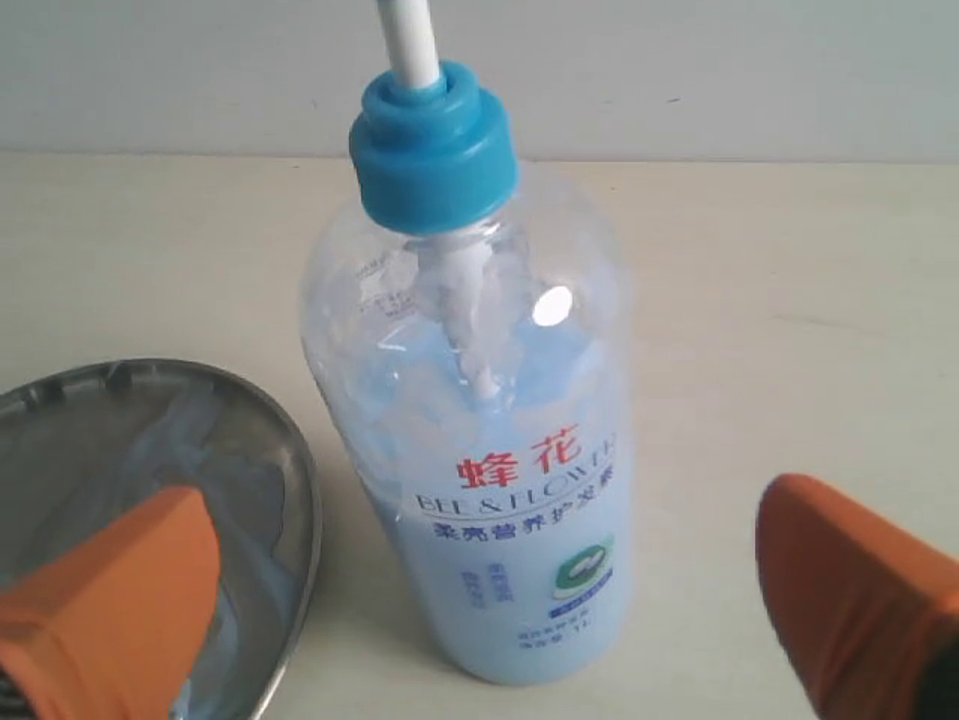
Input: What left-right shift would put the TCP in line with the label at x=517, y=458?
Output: 0.9 cm right
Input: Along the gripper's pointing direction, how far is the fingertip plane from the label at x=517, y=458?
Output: Approximately 5.2 cm
